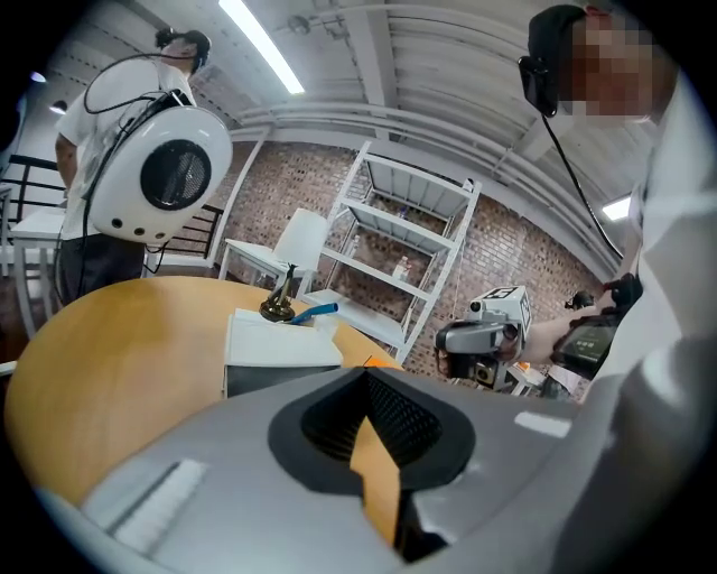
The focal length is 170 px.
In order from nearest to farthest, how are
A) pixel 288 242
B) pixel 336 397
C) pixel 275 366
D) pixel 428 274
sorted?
pixel 336 397, pixel 275 366, pixel 288 242, pixel 428 274

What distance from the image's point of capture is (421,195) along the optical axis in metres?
1.382

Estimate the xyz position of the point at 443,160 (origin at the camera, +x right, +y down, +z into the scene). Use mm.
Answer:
(925, -1401, 1538)

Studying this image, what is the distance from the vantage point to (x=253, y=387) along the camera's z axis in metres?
0.237

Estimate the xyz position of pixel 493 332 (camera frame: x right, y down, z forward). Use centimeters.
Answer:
(15.9, 5.6, 16.9)

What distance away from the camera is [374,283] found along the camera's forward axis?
1821 millimetres

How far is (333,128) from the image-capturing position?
1821 millimetres

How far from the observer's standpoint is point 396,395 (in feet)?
0.249

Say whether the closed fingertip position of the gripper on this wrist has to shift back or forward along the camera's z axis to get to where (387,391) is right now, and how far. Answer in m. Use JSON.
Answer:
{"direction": "back", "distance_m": 0.027}

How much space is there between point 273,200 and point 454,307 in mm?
2686

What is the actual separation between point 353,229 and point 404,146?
3.924 feet

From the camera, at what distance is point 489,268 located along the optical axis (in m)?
1.528

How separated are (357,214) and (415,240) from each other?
569mm

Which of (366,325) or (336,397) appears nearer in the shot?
(336,397)

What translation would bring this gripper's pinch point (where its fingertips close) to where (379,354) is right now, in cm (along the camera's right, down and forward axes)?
(6.2, 20.9, 50.0)

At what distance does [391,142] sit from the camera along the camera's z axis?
5.452ft

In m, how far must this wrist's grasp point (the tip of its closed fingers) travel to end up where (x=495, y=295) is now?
0.239

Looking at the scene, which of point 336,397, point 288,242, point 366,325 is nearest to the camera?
point 336,397

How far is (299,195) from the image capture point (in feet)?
6.609

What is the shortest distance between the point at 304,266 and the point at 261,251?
1.256 meters

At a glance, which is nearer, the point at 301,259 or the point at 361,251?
the point at 301,259

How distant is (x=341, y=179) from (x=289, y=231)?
1811 mm

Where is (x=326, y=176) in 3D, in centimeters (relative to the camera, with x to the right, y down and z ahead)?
(-43.5, -139.2, 192.3)

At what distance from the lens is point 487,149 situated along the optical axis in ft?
3.872

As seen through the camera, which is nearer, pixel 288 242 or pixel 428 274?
pixel 288 242

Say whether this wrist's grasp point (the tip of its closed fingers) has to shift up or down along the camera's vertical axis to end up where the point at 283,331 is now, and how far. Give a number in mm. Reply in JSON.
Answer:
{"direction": "down", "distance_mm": 53}

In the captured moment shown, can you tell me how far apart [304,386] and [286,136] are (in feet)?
10.725
